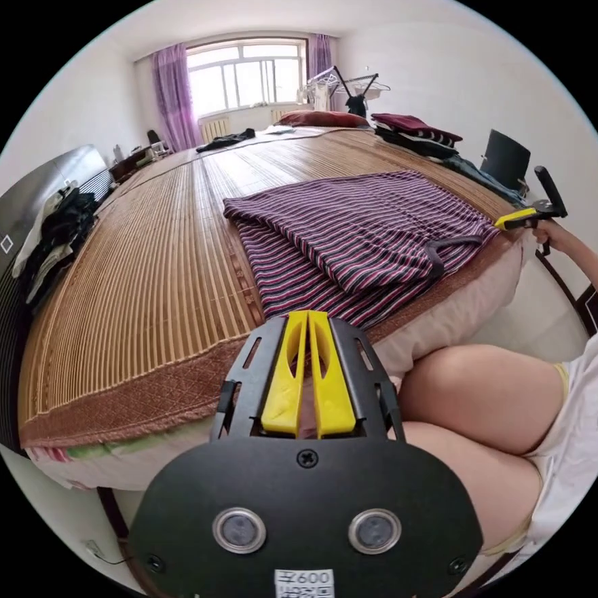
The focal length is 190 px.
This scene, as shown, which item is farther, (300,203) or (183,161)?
(183,161)

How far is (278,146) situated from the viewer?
0.765m

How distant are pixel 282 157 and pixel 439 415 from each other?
83.5 centimetres

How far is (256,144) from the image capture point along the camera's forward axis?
2.744 ft

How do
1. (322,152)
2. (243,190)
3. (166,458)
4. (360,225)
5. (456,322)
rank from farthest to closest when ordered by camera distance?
(322,152) → (243,190) → (360,225) → (456,322) → (166,458)

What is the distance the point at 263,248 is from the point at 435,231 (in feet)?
1.049

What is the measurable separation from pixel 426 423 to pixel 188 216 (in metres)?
0.570

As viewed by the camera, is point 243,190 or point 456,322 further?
point 243,190

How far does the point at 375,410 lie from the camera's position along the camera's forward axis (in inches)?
2.39

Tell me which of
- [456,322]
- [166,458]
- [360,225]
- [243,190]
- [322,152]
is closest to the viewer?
[166,458]

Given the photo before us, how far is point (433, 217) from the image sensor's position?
33.1cm

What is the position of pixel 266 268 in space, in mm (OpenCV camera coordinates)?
(-43, -41, 250)

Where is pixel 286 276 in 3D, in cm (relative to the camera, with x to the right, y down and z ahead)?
(-1.6, -2.9, 24.0)

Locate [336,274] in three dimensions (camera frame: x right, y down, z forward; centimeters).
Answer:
(4.4, -2.9, 22.2)

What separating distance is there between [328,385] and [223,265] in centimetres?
24.7

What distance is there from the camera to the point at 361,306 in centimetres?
20.9

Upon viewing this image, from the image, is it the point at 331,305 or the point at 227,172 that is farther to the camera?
the point at 227,172

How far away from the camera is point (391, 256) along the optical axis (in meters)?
0.248

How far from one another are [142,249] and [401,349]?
0.497 m

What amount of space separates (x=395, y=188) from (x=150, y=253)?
23.31 inches

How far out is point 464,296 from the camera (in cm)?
22.9

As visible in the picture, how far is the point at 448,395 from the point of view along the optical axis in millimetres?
147

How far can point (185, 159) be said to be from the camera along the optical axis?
2.868 ft
